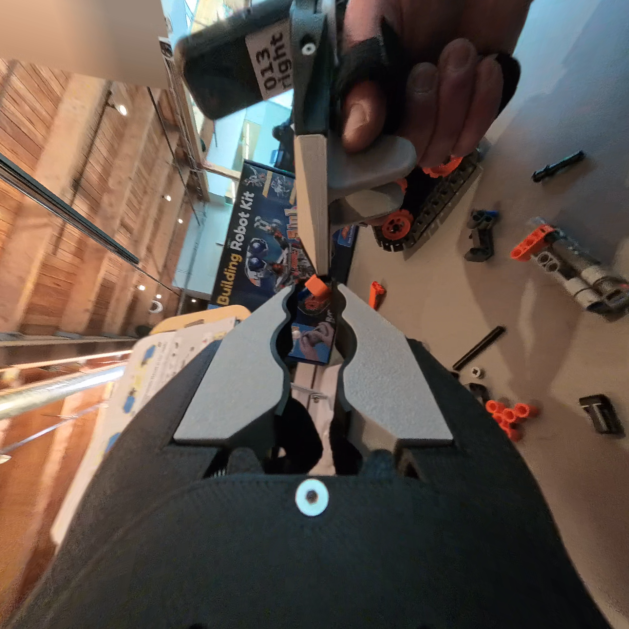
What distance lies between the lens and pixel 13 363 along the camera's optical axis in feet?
8.014

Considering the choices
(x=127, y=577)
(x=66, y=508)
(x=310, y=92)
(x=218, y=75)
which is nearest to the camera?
(x=127, y=577)

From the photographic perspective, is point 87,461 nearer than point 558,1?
No

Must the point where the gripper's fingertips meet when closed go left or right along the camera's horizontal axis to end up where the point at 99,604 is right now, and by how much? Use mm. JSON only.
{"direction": "left", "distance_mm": 31}

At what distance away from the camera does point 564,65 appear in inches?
6.99

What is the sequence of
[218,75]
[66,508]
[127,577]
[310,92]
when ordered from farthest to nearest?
[66,508] > [218,75] > [310,92] > [127,577]

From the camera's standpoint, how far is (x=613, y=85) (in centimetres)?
14.7

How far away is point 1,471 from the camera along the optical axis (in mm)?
3401

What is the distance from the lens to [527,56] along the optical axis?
0.685 feet

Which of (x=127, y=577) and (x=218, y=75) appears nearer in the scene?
(x=127, y=577)

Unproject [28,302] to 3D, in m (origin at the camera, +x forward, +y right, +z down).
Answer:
(3.191, -3.460, -0.149)

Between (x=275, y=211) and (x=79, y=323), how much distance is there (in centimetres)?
483.2

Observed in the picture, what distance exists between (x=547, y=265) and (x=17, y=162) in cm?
427.2

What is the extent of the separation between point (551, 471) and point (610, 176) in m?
0.156

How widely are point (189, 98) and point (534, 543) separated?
639.5cm

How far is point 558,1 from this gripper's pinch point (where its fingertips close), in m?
0.280

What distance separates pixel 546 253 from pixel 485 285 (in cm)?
5.3

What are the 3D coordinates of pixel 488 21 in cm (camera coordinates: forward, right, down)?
(13.2, 8.7, -14.6)

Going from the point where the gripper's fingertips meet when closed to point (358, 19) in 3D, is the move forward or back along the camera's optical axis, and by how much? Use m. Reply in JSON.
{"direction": "back", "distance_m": 0.030}

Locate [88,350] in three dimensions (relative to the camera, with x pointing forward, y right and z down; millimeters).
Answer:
(3610, -3094, 486)

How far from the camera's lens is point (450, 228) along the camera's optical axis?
0.819 feet

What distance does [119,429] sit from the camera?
0.375m

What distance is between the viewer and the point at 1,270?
270.2 cm

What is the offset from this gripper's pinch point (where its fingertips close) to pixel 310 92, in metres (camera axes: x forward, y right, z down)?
(-0.030, -0.002, -0.087)

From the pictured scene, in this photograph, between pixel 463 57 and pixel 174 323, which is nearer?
pixel 463 57

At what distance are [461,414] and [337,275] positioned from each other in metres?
0.429

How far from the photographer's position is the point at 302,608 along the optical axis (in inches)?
1.48
